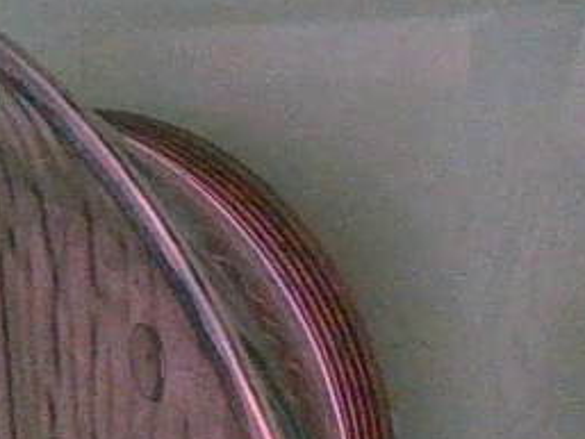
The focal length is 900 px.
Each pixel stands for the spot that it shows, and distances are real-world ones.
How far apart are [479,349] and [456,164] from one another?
0.104 ft

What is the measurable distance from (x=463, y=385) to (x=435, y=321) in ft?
0.04

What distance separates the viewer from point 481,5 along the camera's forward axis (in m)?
0.15

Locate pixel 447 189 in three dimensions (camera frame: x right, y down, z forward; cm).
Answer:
(2.6, -0.5, 15.3)

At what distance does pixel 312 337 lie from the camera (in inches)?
5.59

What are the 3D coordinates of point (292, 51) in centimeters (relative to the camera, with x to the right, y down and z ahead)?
(0.0, -3.0, 16.5)

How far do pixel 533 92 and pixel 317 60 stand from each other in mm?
39

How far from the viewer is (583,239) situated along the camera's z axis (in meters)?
0.14

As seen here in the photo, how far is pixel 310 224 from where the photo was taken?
16.5 centimetres

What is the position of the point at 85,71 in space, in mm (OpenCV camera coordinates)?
(-42, -30, 187)

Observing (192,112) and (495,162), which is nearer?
(495,162)

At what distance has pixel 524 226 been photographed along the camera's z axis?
0.484 feet

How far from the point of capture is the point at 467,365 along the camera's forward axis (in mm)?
153

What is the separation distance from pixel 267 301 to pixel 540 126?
0.172 ft

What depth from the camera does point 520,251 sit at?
14.8 centimetres

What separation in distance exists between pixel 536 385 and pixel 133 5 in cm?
10.5

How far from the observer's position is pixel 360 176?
0.16m

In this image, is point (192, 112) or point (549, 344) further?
point (192, 112)

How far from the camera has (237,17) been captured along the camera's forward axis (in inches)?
6.67

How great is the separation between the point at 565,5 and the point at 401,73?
29 millimetres
